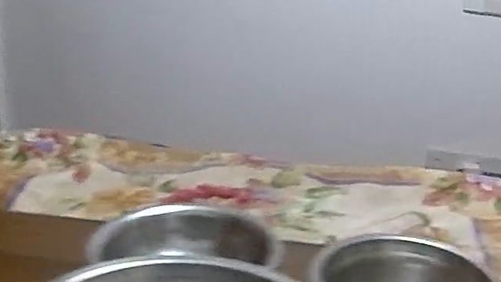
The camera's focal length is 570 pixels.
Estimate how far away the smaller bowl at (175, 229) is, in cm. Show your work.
Physical size ≈ 12.9 cm
Edges: (94, 232), (275, 237)
Apparent size = √((275 - 94)² + (237 - 232)²) = 181 px
Depth = focal length · physical size / apparent size = 570 · 12.9 / 181 = 40.6 cm
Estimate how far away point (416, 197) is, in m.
1.167
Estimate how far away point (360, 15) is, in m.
1.815
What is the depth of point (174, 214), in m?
0.429
